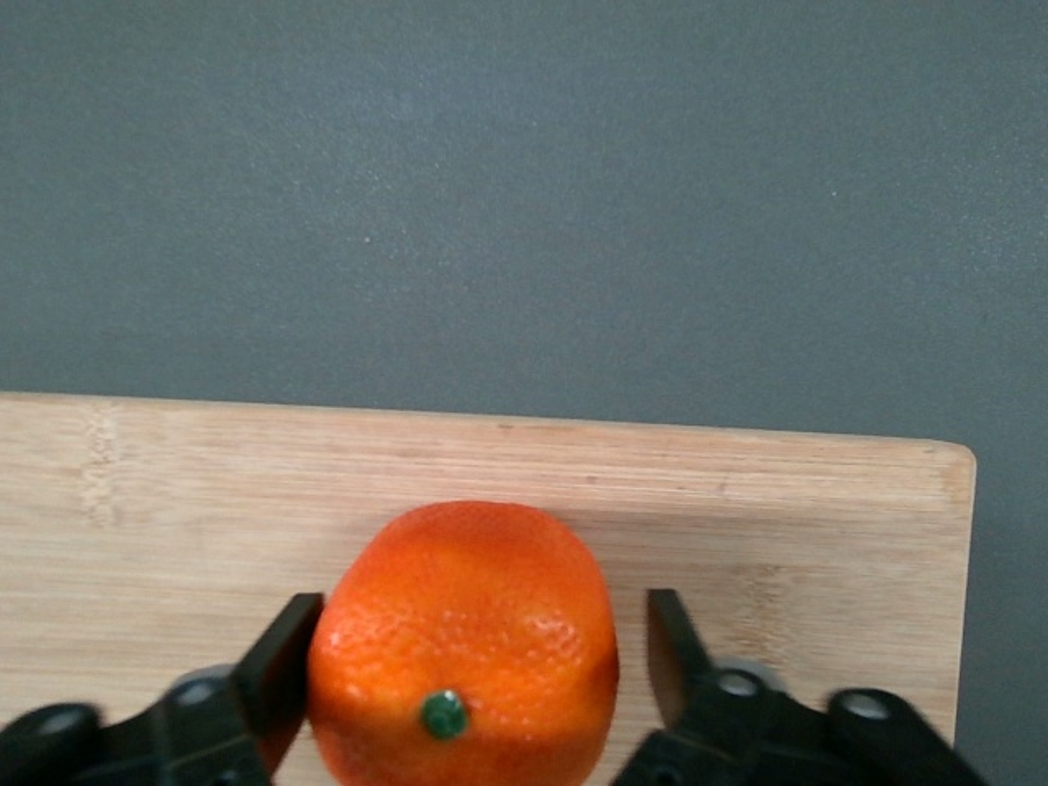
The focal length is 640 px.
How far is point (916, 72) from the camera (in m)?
0.183
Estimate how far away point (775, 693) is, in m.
0.107
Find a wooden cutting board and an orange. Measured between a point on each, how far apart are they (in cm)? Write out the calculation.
Wooden cutting board: pixel (166, 524), depth ≈ 17.7 cm
Orange: pixel (464, 655), depth ≈ 11.6 cm
Gap in the image plane ≈ 9.1 cm
Depth gap = 17.7 − 11.6 = 6.1 cm
Distance = √(gap in the image plane² + depth gap²) = √(9.1² + 6.1²) = 11.0 cm
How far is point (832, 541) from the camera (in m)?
0.173
